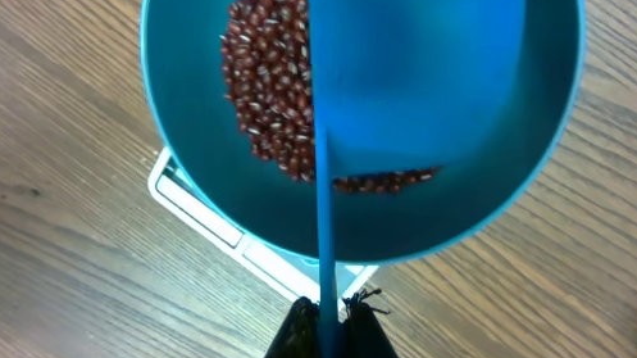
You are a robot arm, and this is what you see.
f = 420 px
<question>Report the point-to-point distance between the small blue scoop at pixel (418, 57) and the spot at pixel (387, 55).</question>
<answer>11 millimeters.</answer>
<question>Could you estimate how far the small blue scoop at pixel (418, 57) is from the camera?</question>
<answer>144 millimeters.</answer>
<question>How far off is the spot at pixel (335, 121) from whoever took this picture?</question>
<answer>140 millimeters.</answer>
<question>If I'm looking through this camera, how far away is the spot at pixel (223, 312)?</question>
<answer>310 millimeters.</answer>
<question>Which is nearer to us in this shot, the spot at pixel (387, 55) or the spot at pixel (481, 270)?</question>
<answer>The spot at pixel (387, 55).</answer>
